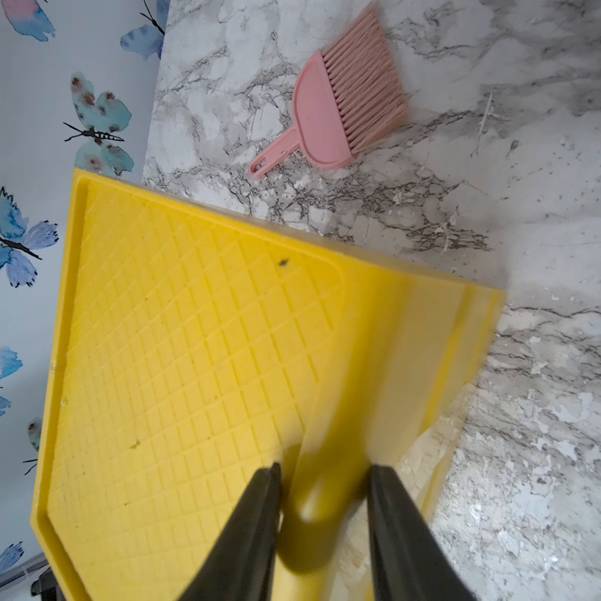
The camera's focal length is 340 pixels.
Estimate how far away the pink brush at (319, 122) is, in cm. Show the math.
Physical size ≈ 18.3 cm
Edges: (257, 178), (392, 59)
Apparent size = √((392 - 257)² + (178 - 59)²) = 180 px
Distance from the camera = focal length · physical size / apparent size = 340 · 18.3 / 180 = 34.6 cm
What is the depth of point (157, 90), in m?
0.537
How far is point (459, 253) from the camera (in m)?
0.279
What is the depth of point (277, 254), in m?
0.095
